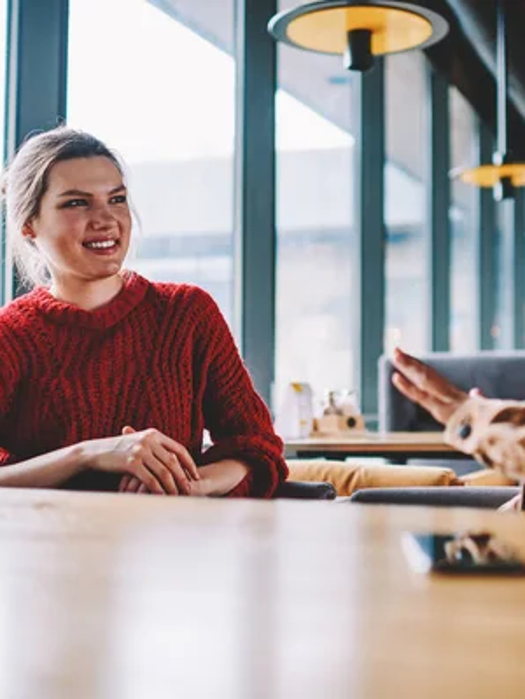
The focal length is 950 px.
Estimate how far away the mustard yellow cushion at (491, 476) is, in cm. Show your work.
Edge pixels: (460, 481), (516, 481)
True span ≈ 16.1 cm
Span in the image = 516 − 460 = 56 px
Distance from the camera = focal length × true span ÷ span in the image = 950 × 16.1 ÷ 56 = 273.1 cm
